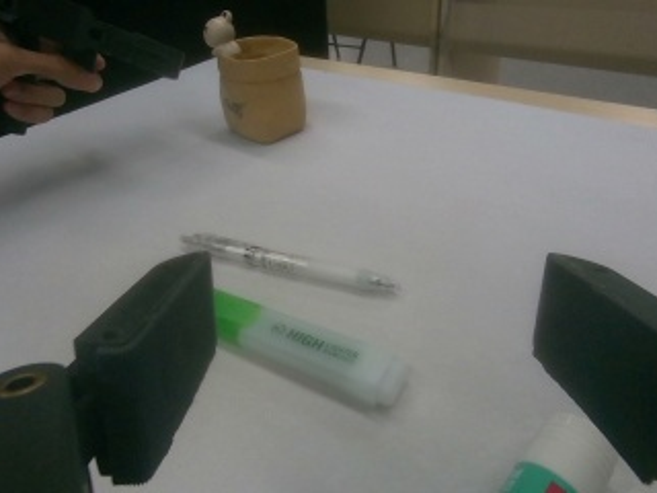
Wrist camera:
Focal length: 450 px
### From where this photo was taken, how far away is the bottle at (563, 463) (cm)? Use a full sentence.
Relative to the camera, the bottle at (563, 463) sits at a depth of 14.4 centimetres.

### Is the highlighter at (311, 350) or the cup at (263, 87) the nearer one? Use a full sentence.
In the comparison between the highlighter at (311, 350) and the cup at (263, 87), the closer to the camera is the highlighter.

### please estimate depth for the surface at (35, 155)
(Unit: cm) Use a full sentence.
The range from the camera to the surface at (35, 155) is 43.7 centimetres.

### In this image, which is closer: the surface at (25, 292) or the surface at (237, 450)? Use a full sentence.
Between the surface at (25, 292) and the surface at (237, 450), the one more in the foreground is the surface at (237, 450).

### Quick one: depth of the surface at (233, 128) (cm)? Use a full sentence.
Seen from the camera, the surface at (233, 128) lies at a depth of 42.3 centimetres.

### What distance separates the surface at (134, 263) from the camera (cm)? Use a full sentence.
The camera sees the surface at (134, 263) at a depth of 29.1 centimetres.

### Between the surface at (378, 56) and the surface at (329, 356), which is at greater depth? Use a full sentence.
Ranking the surface at (378, 56) and the surface at (329, 356) by depth, the farther comes out as the surface at (378, 56).

